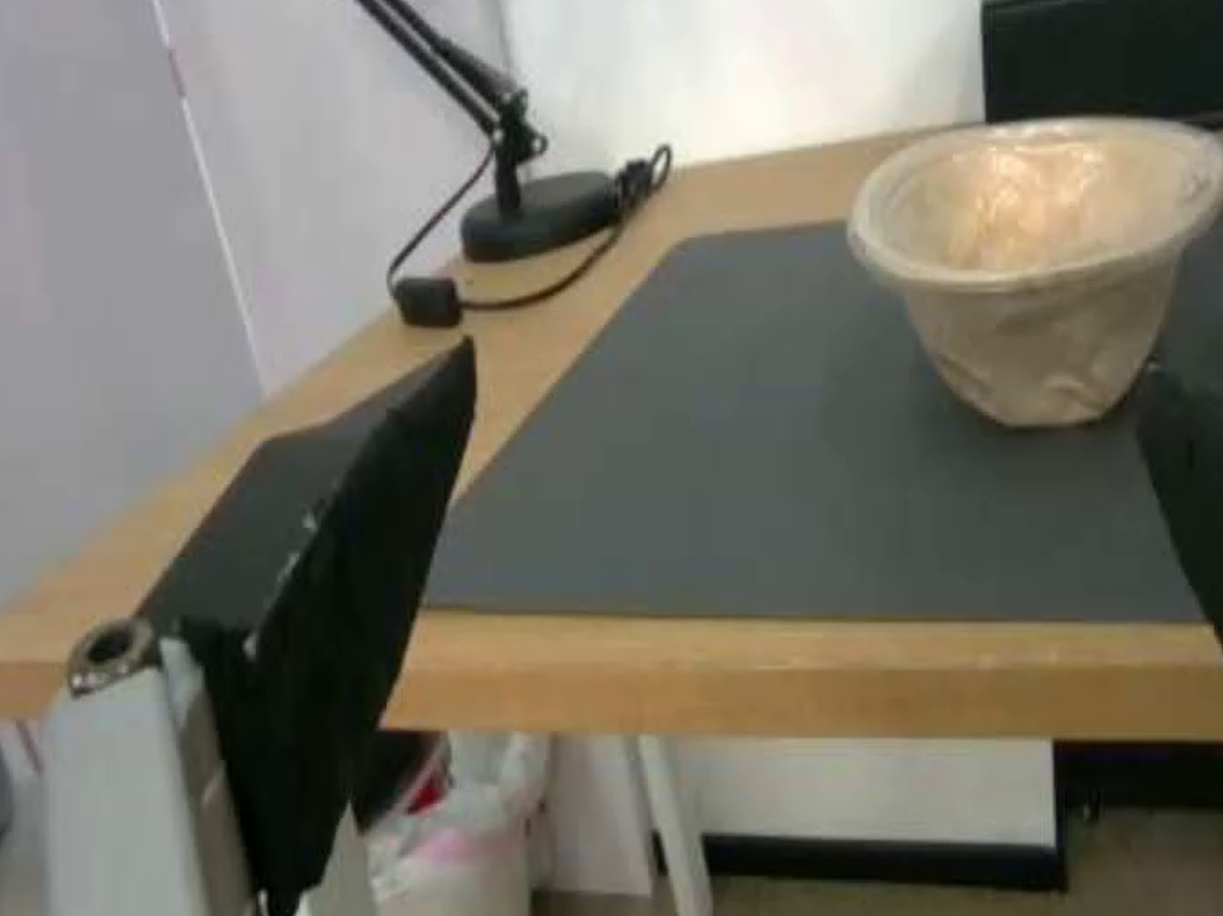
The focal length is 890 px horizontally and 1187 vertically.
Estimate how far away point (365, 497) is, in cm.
9.7
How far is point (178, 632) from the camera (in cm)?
7.8
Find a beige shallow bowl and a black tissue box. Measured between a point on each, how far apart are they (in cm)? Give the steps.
Beige shallow bowl: pixel (1040, 303), depth ≈ 29.9 cm
Black tissue box: pixel (1162, 40), depth ≈ 65.0 cm
Offset across the image ≈ 27.6 cm
Depth offset = 65.0 - 29.9 = 35.1 cm
Distance = √(offset across the image² + depth offset²) = √(27.6² + 35.1²) = 44.7 cm
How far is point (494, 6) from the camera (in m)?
0.916
